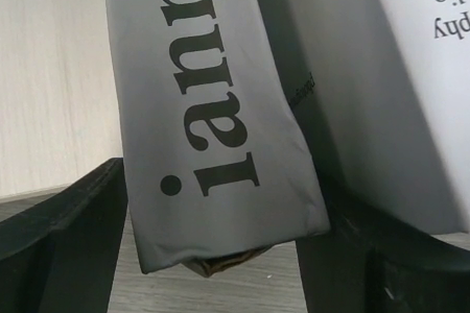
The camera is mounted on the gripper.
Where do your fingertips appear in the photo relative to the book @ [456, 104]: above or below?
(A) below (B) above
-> (A)
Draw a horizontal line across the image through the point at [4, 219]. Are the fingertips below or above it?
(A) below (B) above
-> (B)
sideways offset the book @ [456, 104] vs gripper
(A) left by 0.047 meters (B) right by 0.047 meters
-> (B)
